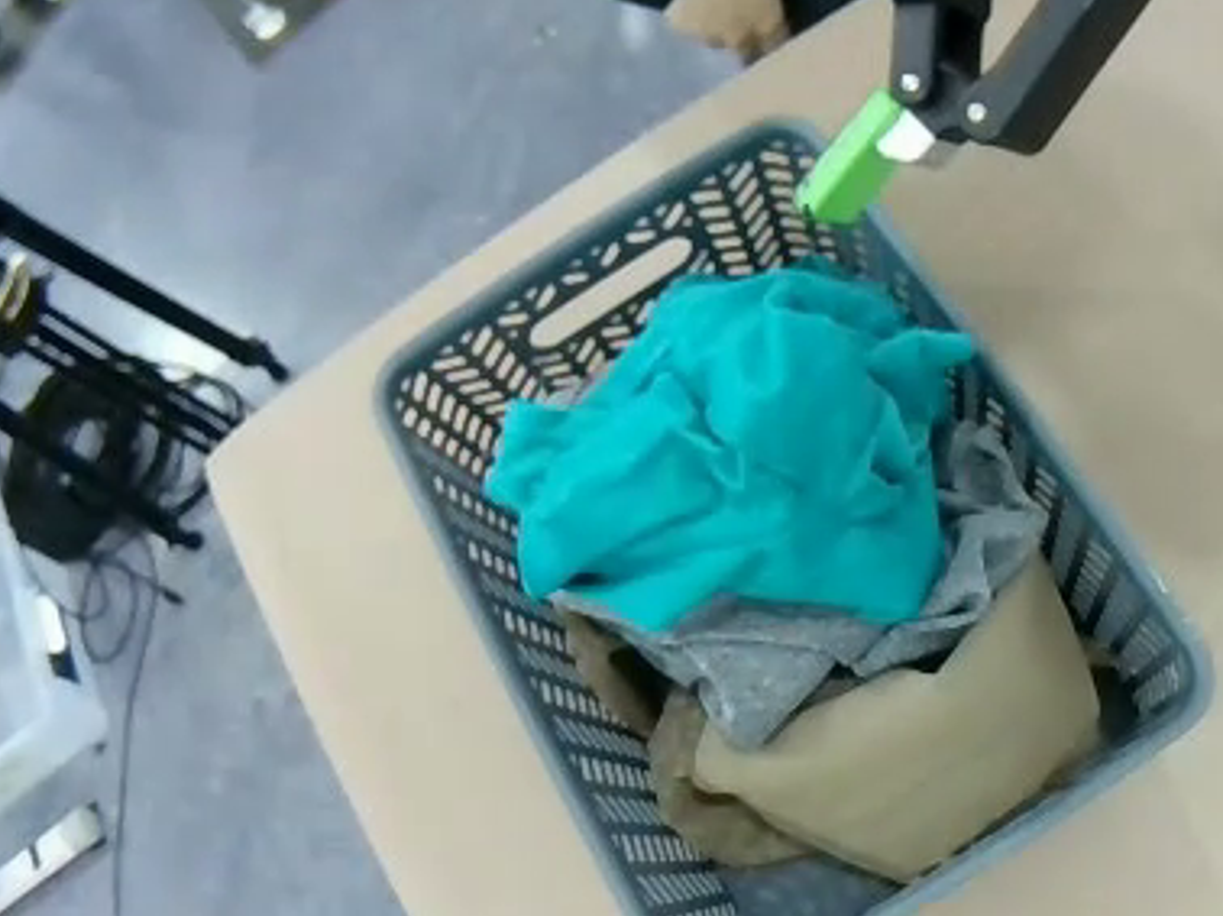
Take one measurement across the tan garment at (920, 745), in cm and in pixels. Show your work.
Actual size ≈ 13.8 cm
Edges: (772, 822), (1086, 661)
Apparent size = √((1086 − 772)² + (822 − 661)²) = 353 px
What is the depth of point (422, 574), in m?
0.596
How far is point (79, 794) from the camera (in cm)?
159.3
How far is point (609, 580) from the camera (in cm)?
38.5
